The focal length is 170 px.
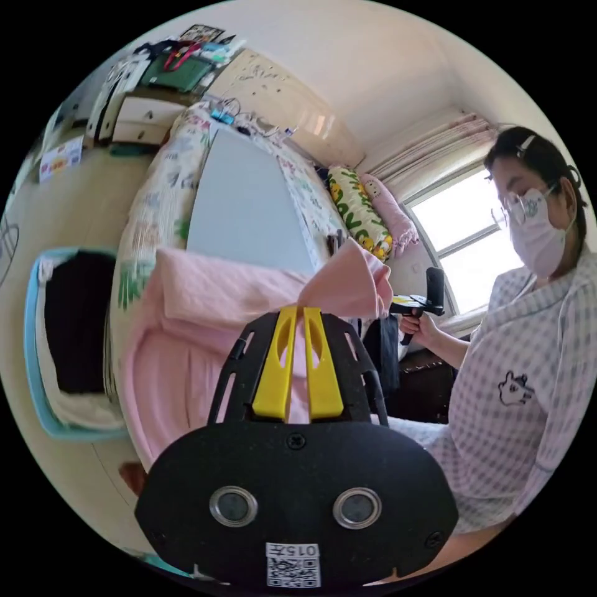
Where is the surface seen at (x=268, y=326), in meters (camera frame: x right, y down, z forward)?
(-0.020, 0.013, 0.102)

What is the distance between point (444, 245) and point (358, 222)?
1116 mm

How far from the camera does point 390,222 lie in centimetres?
120.9

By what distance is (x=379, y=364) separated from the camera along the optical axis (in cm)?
58.8

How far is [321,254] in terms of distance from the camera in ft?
2.406

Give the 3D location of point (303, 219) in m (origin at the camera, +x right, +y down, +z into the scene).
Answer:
(0.006, -0.398, 0.750)

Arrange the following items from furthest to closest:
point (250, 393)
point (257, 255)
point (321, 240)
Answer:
1. point (321, 240)
2. point (257, 255)
3. point (250, 393)

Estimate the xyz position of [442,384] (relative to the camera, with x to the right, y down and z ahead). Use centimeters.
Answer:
(93.8, 52.7, 86.4)

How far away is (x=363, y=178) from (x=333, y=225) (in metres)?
0.855

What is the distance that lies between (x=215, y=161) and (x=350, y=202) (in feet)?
3.516

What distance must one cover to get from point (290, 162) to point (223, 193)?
91.1 cm

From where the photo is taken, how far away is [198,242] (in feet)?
1.079

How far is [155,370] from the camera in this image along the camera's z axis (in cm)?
20.0

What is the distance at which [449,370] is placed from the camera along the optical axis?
2.744ft

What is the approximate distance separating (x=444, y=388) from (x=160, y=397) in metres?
1.408

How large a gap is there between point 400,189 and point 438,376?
174.0 cm

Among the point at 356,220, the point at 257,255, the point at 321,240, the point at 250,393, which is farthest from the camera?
the point at 356,220

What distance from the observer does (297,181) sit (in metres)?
0.934

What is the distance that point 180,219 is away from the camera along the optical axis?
1.079 feet

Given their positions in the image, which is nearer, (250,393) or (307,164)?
(250,393)

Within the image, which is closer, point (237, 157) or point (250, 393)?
point (250, 393)

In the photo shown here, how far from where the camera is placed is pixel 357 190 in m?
1.251
